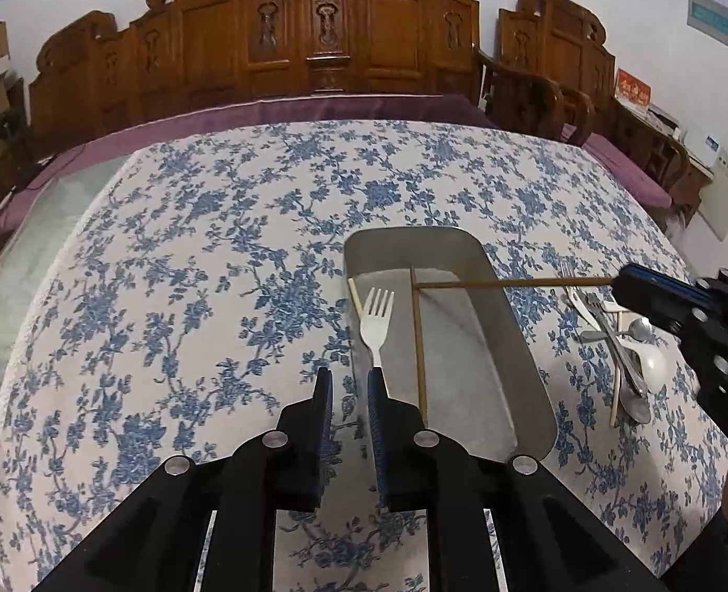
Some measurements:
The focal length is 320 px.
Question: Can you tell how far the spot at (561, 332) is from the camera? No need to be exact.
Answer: 28 centimeters.

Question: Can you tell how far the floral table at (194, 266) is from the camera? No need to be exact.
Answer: 31 centimeters.

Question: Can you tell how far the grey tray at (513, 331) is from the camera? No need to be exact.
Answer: 23 centimeters.

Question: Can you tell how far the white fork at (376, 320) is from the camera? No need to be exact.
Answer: 26 centimeters.

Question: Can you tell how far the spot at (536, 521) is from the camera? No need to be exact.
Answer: 5 centimeters.

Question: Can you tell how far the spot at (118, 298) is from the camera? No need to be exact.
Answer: 28 centimeters.

